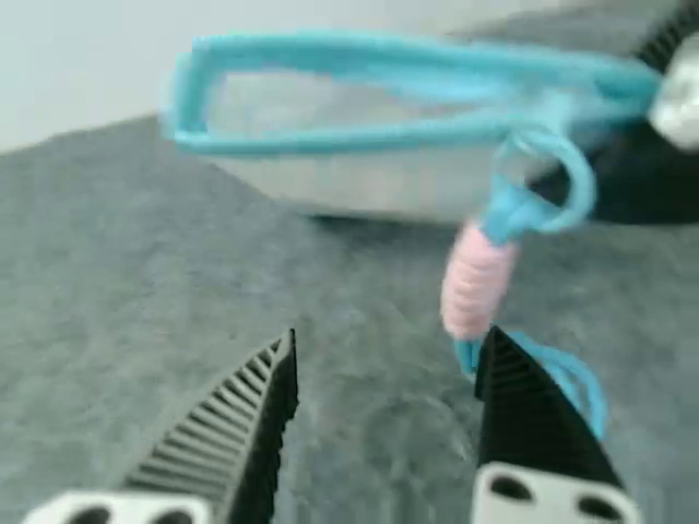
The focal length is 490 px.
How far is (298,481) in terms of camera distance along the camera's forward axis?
0.208 meters

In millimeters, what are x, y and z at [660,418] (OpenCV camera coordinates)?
(129, 63, 204)

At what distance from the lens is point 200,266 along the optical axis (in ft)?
1.015

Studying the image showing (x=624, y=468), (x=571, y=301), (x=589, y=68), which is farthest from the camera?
(x=571, y=301)

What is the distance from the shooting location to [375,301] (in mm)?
263

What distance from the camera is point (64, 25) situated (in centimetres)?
38.0

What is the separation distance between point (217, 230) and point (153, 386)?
112mm

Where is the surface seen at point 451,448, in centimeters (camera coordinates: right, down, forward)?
(4.3, 7.7, 20.8)

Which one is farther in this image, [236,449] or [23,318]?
[23,318]

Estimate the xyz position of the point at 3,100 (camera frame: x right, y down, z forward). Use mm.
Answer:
(-279, -133, 398)

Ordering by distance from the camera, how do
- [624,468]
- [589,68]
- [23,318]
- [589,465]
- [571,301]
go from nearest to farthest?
[589,465]
[589,68]
[624,468]
[571,301]
[23,318]

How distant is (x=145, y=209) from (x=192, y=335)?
0.125 m

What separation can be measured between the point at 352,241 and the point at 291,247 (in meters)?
0.039

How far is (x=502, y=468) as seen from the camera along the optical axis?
0.077 meters

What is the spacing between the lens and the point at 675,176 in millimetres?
113

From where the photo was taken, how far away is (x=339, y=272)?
28.5 cm

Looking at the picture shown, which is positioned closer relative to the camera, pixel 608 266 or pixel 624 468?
pixel 624 468

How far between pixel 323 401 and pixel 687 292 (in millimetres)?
181

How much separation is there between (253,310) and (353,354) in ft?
0.232

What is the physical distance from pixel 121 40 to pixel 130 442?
0.321 m

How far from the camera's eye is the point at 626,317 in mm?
233

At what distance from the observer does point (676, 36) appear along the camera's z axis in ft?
0.413

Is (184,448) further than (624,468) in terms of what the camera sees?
No
